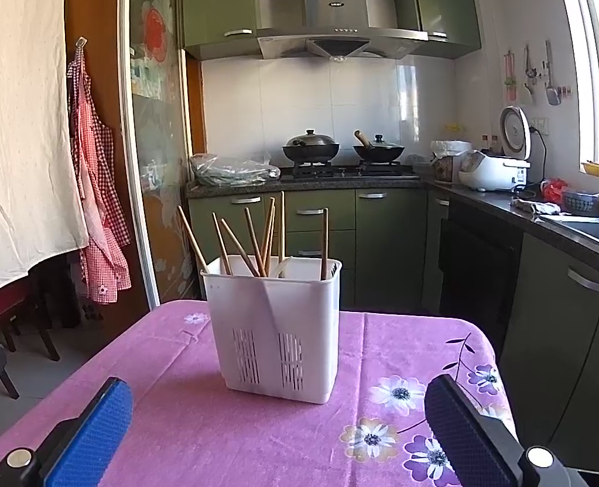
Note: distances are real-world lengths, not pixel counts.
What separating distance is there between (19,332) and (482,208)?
2788mm

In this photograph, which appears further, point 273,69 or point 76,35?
point 273,69

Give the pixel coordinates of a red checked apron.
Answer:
(96, 224)

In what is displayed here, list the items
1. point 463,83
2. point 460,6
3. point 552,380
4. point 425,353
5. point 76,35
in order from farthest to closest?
point 463,83 > point 460,6 > point 76,35 > point 552,380 > point 425,353

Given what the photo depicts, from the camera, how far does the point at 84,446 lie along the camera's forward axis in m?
0.07

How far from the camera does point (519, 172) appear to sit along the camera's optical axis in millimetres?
1382

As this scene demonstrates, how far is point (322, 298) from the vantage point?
1.111 ft

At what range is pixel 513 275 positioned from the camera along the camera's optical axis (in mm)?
1018

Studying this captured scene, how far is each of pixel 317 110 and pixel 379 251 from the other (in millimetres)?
995

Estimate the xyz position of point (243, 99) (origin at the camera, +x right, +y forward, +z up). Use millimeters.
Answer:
(-347, 2189, 936)

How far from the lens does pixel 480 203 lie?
1.24 metres

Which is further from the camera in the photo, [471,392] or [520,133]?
[520,133]

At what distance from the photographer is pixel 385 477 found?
275 mm

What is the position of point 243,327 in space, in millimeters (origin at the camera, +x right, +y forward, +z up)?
(-60, 374, -89)

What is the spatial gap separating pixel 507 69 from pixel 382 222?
1196 mm

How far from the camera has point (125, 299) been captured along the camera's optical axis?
1.36 metres

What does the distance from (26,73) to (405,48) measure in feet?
6.36

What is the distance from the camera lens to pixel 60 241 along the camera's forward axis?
1.15m
